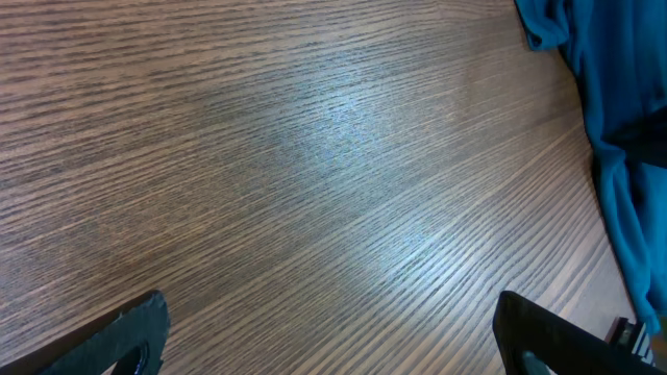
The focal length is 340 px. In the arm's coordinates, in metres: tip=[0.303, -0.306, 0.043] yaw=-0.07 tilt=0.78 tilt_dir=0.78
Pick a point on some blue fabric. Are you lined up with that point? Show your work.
Blue fabric: at (608, 34)
Going straight down, the gripper lands at: (257, 278)
Gap right in the image ≈ 0.324 m
Gap up in the image ≈ 0.201 m
Image right, in the arm's axes = (cos(yaw), sin(yaw)) = (cos(-0.07), sin(-0.07)) = (0.998, -0.070)
Image up, in the arm's axes = (-sin(yaw), cos(yaw)) = (0.070, 0.998)
Move = gap right · image right + gap up · image up = 0.324 · (0.998, -0.070) + 0.201 · (0.070, 0.998) = (0.337, 0.178) m
Goal = tip + move = (0.303, -0.306) + (0.337, 0.178) = (0.640, -0.128) m
Distance to move = √(0.337² + 0.178²) = 0.381 m
Lined up (within 0.02 m)? 0.381 ≥ 0.02, so no
